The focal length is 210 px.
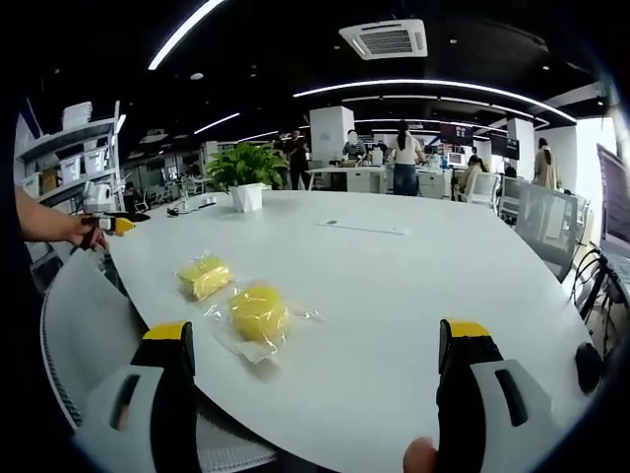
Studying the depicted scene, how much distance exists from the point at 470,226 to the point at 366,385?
0.747m

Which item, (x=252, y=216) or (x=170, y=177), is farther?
(x=170, y=177)

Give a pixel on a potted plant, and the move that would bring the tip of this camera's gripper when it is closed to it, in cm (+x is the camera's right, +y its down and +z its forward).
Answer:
(246, 172), offset (-31.7, -31.9, 71.9)

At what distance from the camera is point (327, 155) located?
5.359 metres

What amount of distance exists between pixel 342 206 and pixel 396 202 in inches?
11.27

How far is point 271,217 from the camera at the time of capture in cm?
82.8

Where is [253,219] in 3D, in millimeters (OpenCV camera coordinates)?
(-255, -57, 815)

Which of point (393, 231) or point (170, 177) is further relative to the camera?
point (170, 177)

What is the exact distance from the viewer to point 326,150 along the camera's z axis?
533.4 cm

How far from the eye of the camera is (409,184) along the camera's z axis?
2562 millimetres

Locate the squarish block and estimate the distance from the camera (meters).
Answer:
(204, 275), 0.340 meters

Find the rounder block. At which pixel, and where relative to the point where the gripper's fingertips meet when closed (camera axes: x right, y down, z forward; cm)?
(259,310), offset (-8.5, 4.5, 12.1)

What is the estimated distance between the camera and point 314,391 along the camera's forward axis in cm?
16.5

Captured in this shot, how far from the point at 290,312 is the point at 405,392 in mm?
198

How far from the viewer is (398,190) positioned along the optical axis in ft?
8.751

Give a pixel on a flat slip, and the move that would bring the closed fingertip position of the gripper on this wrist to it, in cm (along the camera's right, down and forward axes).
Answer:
(366,229), offset (14.8, -6.9, 52.1)

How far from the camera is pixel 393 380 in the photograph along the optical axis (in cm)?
16.7

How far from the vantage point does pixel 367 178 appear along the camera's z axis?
3.148m

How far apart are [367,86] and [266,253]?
481.1 cm

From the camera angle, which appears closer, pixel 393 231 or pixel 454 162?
pixel 393 231

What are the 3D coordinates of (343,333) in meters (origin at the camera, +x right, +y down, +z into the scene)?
(0.035, 0.131, 0.249)
